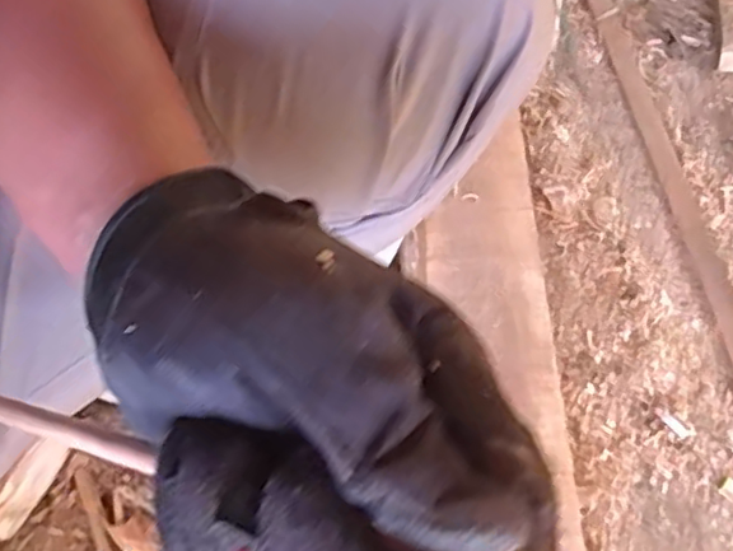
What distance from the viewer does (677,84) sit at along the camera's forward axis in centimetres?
78.6

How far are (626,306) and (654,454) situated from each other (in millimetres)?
127

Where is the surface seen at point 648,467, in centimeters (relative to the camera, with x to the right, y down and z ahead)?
(23.4, 15.6, 65.6)

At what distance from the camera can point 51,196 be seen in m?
0.263

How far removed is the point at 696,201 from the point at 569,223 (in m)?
0.125

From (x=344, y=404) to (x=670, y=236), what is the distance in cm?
62.3

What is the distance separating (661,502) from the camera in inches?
25.68

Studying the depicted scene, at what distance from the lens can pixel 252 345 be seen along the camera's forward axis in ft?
0.603

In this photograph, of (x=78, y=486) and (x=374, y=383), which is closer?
(x=374, y=383)

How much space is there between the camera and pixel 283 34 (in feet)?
1.046

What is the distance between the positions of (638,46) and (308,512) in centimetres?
75.7

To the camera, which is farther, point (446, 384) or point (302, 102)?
point (302, 102)

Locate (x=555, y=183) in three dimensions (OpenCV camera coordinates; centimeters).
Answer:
(18.4, -9.1, 73.9)

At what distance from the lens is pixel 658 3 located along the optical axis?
831 millimetres

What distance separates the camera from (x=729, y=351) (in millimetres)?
685

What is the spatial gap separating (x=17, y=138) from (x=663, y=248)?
60.6 cm

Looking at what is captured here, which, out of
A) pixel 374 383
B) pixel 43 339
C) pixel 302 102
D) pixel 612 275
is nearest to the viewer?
pixel 374 383

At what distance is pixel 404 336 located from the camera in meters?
0.187

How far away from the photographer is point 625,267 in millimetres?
708

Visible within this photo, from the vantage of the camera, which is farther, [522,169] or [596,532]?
[522,169]

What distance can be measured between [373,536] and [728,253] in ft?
2.079

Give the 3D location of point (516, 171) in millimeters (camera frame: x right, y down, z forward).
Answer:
(140, -99, 708)

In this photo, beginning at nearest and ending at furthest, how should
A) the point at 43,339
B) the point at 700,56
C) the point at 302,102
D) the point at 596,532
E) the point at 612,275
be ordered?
1. the point at 302,102
2. the point at 43,339
3. the point at 596,532
4. the point at 612,275
5. the point at 700,56
